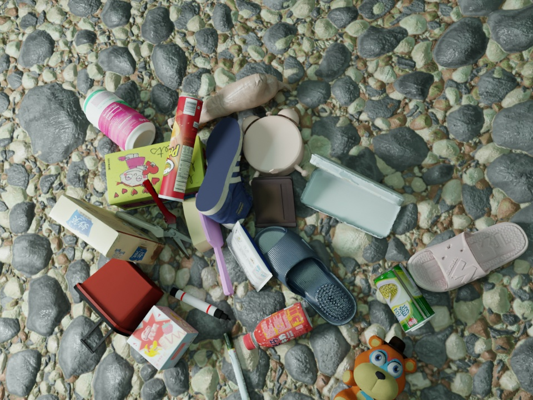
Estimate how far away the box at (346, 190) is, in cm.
103.8
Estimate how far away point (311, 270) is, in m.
0.989
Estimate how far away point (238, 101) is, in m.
1.109
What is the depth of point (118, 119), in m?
1.134
